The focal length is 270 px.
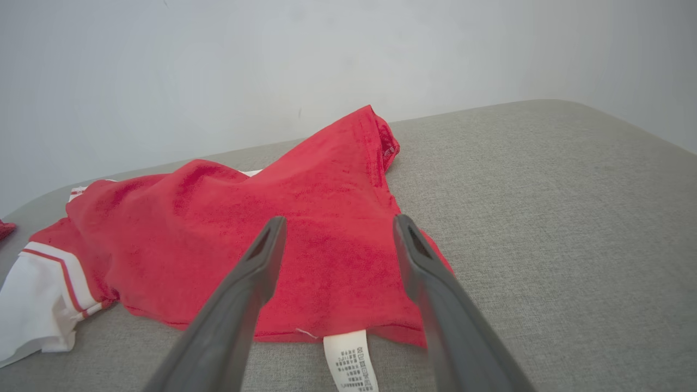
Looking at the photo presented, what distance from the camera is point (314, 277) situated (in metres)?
0.178

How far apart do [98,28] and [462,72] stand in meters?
0.733

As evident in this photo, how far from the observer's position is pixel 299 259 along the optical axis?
0.184 m

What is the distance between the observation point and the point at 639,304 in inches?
5.89

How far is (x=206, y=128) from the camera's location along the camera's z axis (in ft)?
1.995

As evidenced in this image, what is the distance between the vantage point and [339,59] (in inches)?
20.83

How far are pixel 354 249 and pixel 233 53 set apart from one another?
546 mm

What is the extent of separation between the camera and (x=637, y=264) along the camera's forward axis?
0.167 metres

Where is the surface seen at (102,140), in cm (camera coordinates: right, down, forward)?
(-60.9, -19.0, 62.2)

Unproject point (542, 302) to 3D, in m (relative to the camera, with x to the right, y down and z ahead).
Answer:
(0.117, 0.052, 0.161)

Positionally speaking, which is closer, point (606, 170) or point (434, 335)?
point (434, 335)

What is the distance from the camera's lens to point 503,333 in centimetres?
15.3

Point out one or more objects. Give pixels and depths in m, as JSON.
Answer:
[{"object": "garment", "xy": [305, 233], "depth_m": 0.188}]

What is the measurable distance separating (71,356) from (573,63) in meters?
0.851

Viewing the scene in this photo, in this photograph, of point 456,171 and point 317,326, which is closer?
point 317,326

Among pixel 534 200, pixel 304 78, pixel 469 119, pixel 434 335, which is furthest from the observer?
pixel 304 78

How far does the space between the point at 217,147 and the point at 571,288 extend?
2.269 feet

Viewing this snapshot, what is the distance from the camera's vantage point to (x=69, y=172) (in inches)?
26.36
